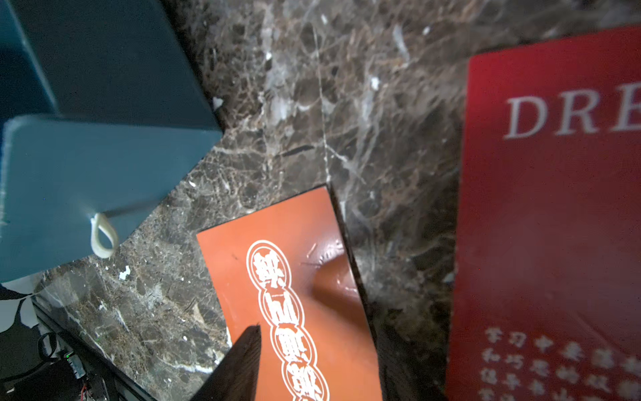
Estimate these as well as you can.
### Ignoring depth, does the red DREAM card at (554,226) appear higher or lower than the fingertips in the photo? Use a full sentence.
The red DREAM card at (554,226) is higher in the photo.

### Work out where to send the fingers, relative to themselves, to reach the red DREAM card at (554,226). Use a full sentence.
The gripper-frame move from the fingertips to the red DREAM card at (554,226) is 6.6 cm to the right, 5.5 cm up and 0.8 cm back.

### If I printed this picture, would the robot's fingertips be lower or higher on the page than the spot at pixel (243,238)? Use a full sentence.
The robot's fingertips are lower in the picture.

